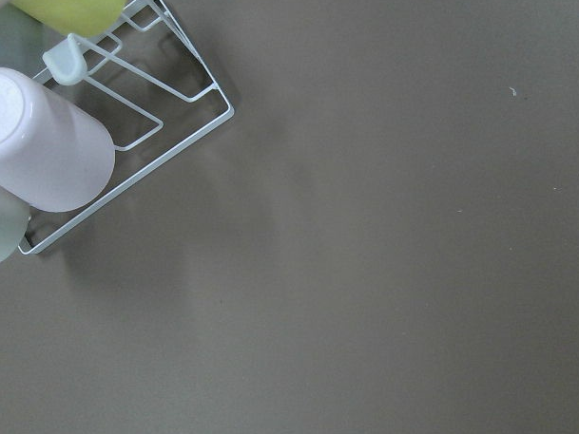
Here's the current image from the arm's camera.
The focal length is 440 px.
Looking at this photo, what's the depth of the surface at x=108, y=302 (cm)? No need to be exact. 39 centimetres
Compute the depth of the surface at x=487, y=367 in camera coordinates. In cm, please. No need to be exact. 35 centimetres
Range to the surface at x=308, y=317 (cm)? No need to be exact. 37 centimetres
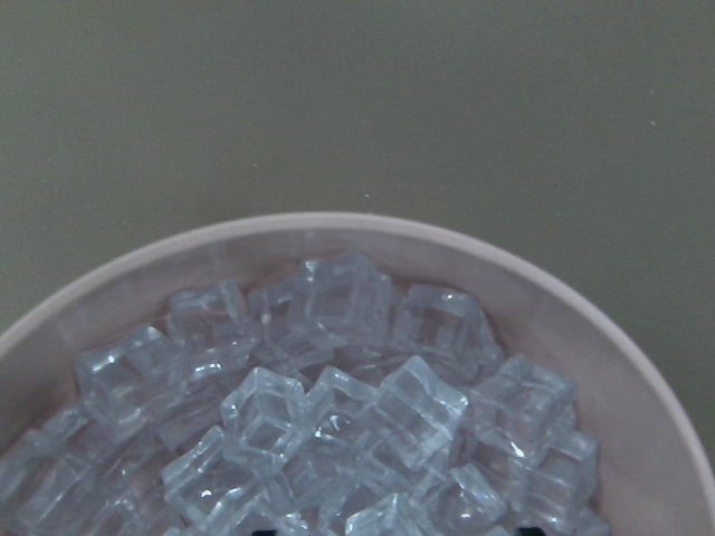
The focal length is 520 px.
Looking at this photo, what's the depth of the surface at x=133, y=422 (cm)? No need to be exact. 15 centimetres
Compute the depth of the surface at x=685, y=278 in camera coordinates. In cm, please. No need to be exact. 23 centimetres
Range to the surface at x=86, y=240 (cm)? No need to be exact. 20 centimetres
